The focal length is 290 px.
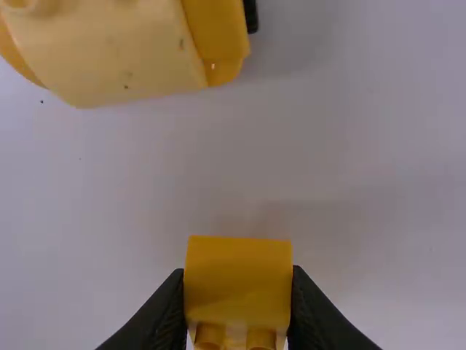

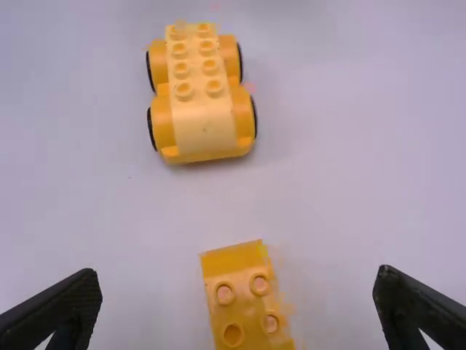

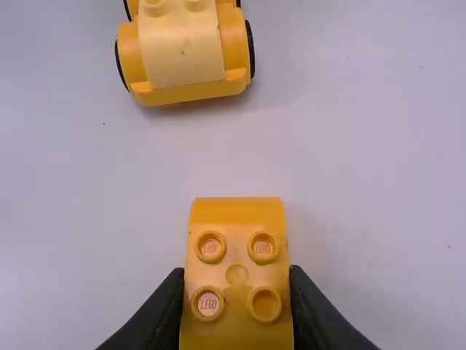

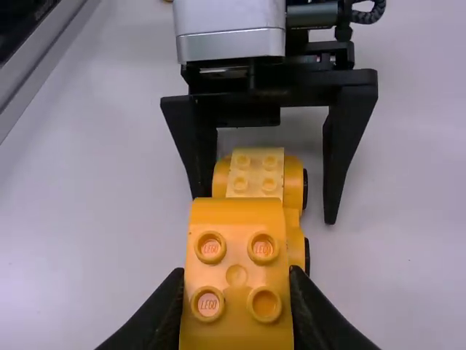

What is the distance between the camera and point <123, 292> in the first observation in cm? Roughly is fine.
13
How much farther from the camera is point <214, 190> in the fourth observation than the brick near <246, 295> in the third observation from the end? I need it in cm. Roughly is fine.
5
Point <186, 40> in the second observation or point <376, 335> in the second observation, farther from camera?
point <186, 40> in the second observation
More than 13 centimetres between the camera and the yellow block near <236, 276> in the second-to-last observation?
no
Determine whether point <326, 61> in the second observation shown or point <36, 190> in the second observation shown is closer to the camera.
point <36, 190> in the second observation shown
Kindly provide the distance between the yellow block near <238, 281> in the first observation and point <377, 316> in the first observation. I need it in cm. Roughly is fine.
9
